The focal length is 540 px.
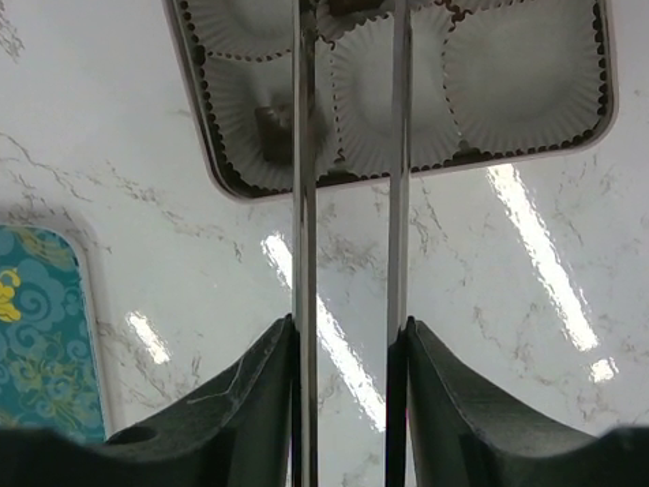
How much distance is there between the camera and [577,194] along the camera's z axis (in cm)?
27.4

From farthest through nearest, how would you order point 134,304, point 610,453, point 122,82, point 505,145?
point 134,304 > point 122,82 > point 505,145 > point 610,453

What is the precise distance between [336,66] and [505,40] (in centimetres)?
8.4

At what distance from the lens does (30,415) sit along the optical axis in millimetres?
389

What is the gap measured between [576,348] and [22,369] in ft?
1.20

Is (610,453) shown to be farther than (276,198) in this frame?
No

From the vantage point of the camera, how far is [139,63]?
0.999 feet

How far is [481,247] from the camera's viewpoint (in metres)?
0.29

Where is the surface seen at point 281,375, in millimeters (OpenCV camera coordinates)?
(-9, 27, 111)

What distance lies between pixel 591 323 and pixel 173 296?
251 millimetres

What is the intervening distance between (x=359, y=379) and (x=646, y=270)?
0.18 metres

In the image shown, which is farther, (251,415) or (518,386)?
(518,386)

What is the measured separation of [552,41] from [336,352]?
20.9cm

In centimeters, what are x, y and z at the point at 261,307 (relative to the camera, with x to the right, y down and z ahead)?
(-3.9, 4.0, 33.2)

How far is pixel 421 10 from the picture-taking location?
23.9 cm

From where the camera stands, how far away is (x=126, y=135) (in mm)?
318

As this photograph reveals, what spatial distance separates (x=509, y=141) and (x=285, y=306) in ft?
0.53

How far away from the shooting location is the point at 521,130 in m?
0.26

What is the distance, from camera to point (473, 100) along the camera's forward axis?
0.859 feet

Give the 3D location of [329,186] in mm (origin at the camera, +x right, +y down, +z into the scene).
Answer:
(3, -27, 257)

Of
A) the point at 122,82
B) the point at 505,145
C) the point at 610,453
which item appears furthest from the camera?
the point at 122,82

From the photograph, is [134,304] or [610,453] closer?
[610,453]

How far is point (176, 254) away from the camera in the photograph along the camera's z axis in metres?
0.33
